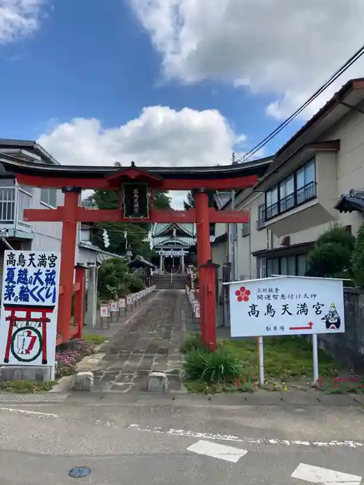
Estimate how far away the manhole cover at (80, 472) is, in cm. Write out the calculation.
Opposite edges: (68, 472), (90, 472)
Actual span ≈ 25.3 cm
Span in pixels = 90 - 68 = 22 px
Focal length ≈ 390 px
Distance from the camera = focal length · actual span / span in pixels = 390 · 25.3 / 22 = 448.5 cm
